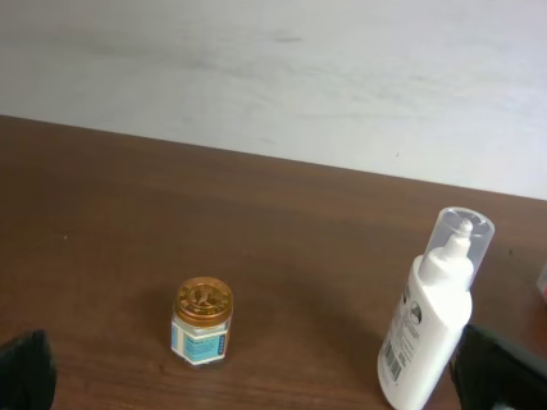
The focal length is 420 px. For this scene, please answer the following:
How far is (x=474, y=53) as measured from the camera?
1.793ft

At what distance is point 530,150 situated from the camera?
60.0 cm

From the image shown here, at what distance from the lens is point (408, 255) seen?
452 millimetres

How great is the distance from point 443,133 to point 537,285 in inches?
9.81

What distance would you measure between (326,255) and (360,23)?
315 millimetres

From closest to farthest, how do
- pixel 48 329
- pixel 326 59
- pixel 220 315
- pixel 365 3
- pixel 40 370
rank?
pixel 40 370
pixel 220 315
pixel 48 329
pixel 365 3
pixel 326 59

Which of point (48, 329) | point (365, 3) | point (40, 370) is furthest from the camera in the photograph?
point (365, 3)

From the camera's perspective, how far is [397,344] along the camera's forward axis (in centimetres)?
26.8

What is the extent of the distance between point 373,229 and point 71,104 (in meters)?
0.49

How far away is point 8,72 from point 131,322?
0.52 meters

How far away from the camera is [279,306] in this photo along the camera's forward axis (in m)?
0.36

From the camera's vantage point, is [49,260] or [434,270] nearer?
[434,270]

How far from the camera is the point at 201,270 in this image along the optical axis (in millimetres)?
383

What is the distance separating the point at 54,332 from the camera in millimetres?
298

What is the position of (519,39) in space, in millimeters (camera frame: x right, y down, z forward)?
(312, -211, 534)

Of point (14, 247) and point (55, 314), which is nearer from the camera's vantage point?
point (55, 314)

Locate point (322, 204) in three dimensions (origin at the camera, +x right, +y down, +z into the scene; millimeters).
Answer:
(61, -1, 529)

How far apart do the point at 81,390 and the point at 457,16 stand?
57.0 cm

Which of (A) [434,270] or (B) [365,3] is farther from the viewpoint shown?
(B) [365,3]

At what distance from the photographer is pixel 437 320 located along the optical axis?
23.3cm

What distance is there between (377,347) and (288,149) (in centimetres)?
36.8

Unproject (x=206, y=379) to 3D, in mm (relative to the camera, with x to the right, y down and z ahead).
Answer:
(-46, 120, 283)

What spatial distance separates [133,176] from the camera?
1.734ft
